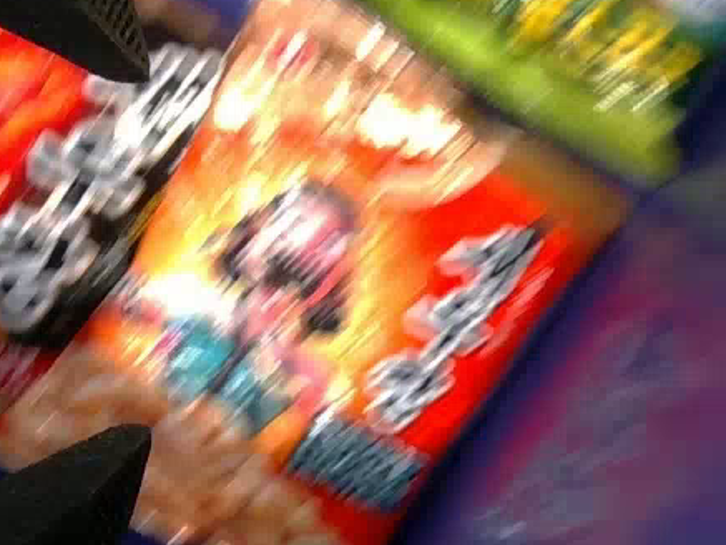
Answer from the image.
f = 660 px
Tell me the distance from the viewpoint to the red bag located at 0,138. Measure in millimeters. Digits only. -> 267
Tell me the distance from the viewpoint to the orange bag located at 339,321. Measure in millimeters. Digits only. -> 252
Tell me the distance from the viewpoint to the spot at pixel 376,510. Measure in millimeters. Digits only. -> 270
Tell me the distance from the viewpoint to the spot at pixel 185,220. Measure in millimeters. Digits only. -> 258
